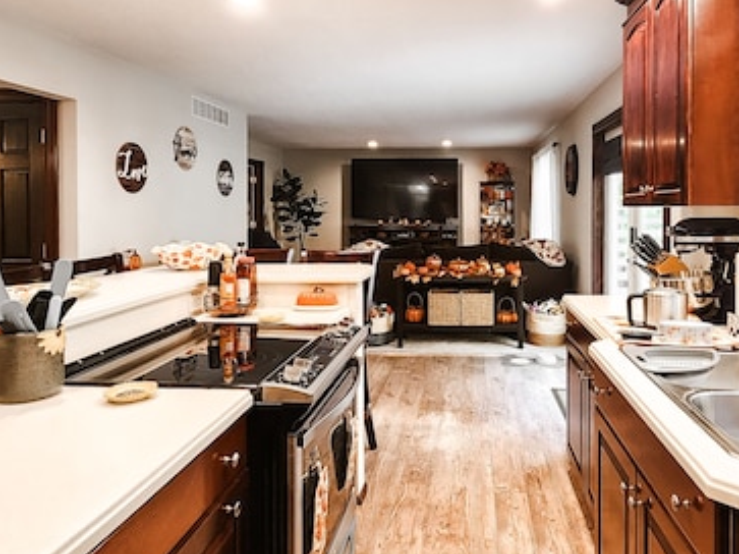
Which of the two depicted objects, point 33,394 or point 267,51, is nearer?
point 33,394

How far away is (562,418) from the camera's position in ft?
14.1

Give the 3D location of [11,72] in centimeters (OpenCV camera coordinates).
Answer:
(-199, -114, 389)

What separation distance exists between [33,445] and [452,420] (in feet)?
10.9

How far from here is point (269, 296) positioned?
3.07 metres

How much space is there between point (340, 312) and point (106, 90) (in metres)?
3.00

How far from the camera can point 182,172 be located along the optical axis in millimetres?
5914

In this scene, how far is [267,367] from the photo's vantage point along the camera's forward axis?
1.94 m

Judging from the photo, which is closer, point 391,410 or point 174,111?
point 391,410

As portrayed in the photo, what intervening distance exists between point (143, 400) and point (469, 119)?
6.55 m

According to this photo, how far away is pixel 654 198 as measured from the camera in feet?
9.05

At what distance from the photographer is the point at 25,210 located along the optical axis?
4.60 m

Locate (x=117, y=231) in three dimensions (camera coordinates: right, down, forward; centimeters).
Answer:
(-178, -33, 494)

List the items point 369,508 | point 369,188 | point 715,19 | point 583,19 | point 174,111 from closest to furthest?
point 715,19, point 369,508, point 583,19, point 174,111, point 369,188

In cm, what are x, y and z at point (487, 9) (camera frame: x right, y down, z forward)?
(62, -141, 361)

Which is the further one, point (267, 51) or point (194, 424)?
point (267, 51)

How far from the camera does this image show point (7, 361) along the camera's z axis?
4.95ft

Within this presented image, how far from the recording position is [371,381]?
5.30m

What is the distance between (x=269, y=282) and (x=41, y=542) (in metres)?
2.21

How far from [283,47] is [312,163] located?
660 cm

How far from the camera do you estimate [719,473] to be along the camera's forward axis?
111cm

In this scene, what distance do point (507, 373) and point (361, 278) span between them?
288cm

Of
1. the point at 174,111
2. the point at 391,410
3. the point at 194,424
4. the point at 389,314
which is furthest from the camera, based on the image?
the point at 389,314
